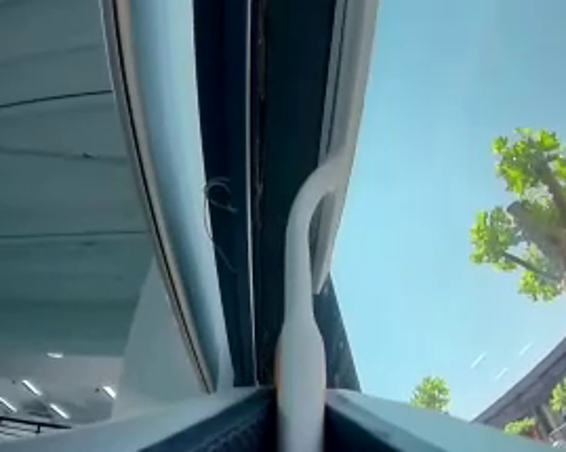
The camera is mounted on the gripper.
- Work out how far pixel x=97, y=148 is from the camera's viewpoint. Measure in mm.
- Its depth is about 1207 mm.
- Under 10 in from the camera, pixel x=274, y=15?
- Yes
